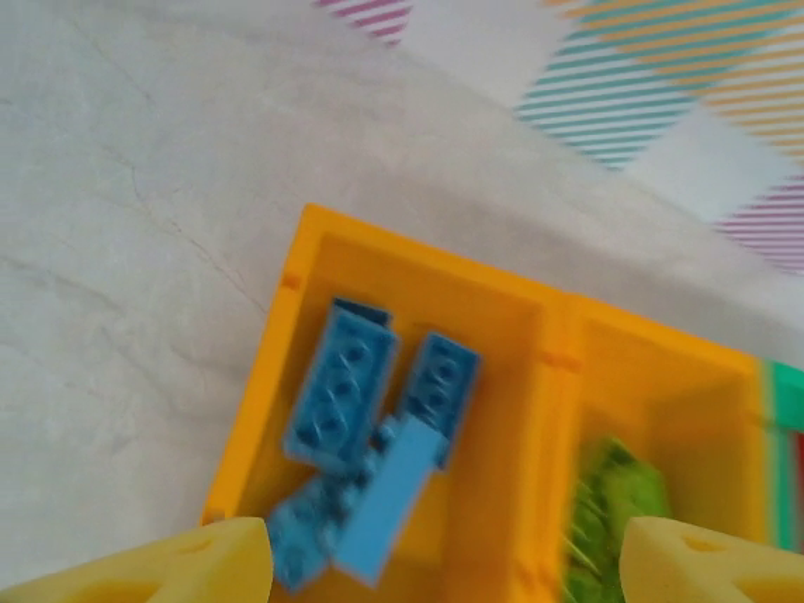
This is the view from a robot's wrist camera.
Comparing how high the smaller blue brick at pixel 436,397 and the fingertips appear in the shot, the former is higher.
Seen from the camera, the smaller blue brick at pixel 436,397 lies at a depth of 272 mm.
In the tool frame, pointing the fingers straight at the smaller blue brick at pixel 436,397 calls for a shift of 3 mm left and 72 mm down.
